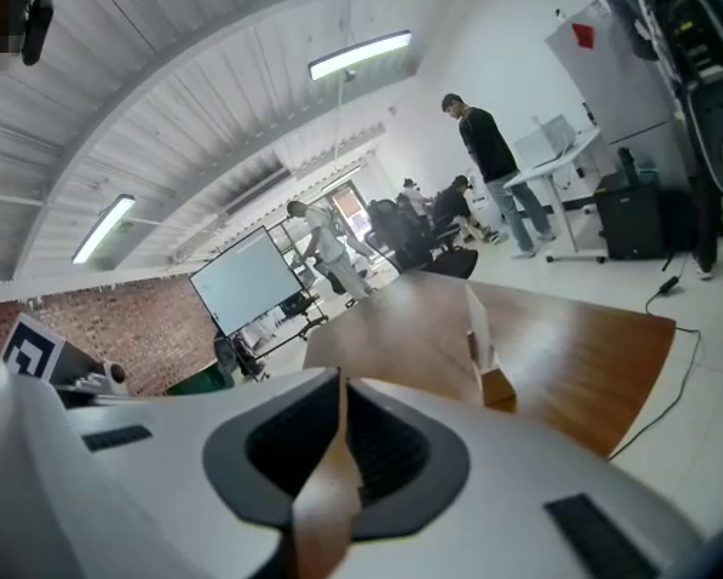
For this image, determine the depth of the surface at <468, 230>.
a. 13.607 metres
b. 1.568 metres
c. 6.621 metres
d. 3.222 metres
d
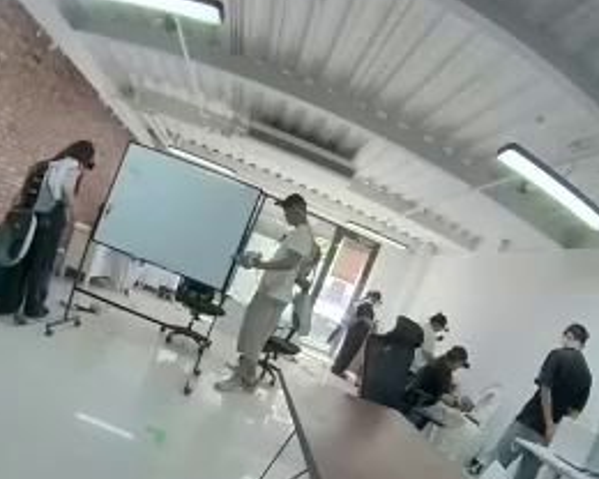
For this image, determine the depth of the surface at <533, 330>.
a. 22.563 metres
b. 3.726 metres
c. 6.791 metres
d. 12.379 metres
b
